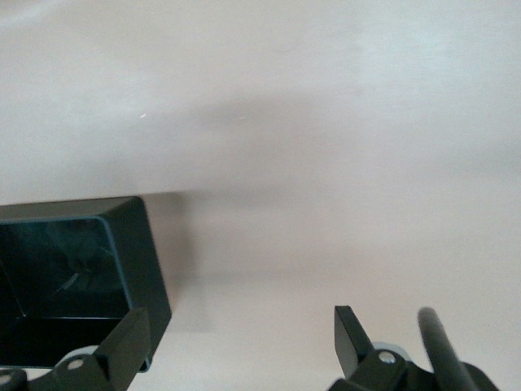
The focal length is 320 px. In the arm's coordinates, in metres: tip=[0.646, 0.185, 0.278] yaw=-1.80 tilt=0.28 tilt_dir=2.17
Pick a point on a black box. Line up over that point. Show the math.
Black box: pixel (80, 265)
Spot straight below the gripper: (292, 174)
Gap right in the image ≈ -0.330 m
Gap up in the image ≈ -0.149 m
Image right, in the arm's axes = (cos(yaw), sin(yaw)) = (cos(-1.80), sin(-1.80)) = (-0.227, -0.974)
Image up, in the arm's axes = (-sin(yaw), cos(yaw)) = (0.974, -0.227)
Move = gap right × image right + gap up × image up = -0.330 × (-0.227, -0.974) + (-0.149) × (0.974, -0.227) = (-0.070, 0.355) m
New position = tip + move = (0.646, 0.185) + (-0.070, 0.355) = (0.576, 0.540) m
Distance to move = √((-0.070)² + 0.355²) = 0.362 m
Lined up before the move (within 0.02 m)? 0.362 ≥ 0.02, so no
